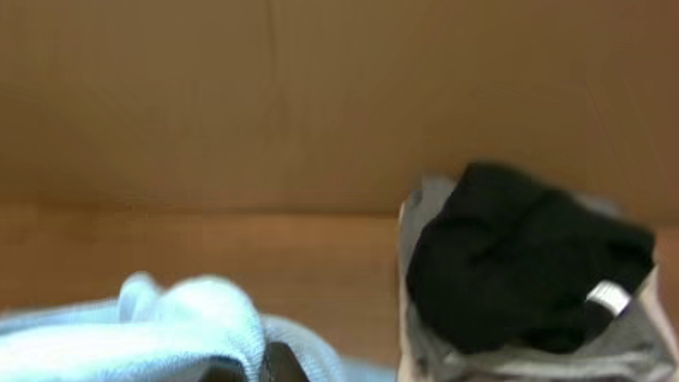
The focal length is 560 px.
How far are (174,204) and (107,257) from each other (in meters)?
0.129

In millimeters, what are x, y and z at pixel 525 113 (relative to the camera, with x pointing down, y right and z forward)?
(-93, 217, 701)

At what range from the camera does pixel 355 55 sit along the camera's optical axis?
63.8 centimetres

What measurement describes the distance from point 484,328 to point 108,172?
21.82 inches

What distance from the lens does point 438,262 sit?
0.599 m

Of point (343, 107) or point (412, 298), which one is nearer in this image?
point (412, 298)

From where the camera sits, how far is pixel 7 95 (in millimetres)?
679

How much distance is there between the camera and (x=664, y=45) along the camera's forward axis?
0.630 metres

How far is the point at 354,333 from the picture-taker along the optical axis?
0.711 m

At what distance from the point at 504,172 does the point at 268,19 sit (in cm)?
32.9

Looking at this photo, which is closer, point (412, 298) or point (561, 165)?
point (412, 298)

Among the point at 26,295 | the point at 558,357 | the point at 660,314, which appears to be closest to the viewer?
the point at 558,357

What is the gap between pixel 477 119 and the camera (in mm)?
707

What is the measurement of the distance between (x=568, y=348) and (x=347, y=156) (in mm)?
336

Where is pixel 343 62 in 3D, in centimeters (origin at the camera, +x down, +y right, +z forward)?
(-14.9, 0.3, 64.7)

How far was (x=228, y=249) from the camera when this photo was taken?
2.637 ft

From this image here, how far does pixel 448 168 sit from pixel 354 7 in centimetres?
27.4

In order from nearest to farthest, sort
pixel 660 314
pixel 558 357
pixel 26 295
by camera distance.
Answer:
pixel 558 357
pixel 660 314
pixel 26 295

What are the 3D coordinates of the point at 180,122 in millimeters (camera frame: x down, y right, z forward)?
(-91, -211, 714)

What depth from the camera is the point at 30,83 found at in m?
0.662

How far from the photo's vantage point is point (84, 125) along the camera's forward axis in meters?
0.722

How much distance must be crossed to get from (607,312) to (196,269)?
0.502m

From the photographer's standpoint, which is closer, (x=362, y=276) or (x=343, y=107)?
(x=343, y=107)
